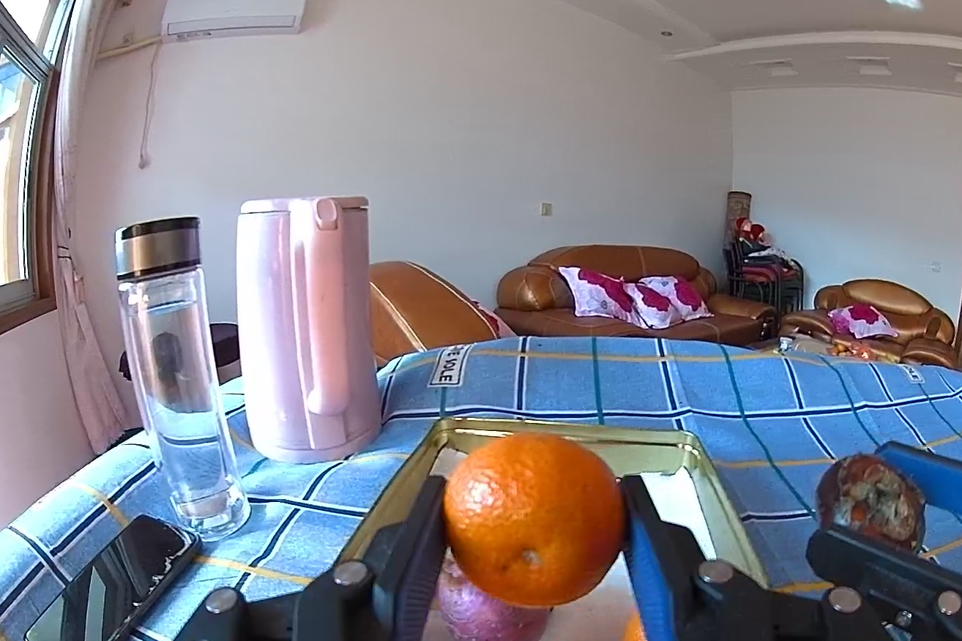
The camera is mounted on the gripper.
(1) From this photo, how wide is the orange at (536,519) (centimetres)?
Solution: About 4.2 centimetres across.
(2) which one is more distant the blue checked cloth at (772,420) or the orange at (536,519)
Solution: The blue checked cloth, it's more distant.
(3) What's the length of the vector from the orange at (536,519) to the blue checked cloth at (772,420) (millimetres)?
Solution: Roughly 413 millimetres.
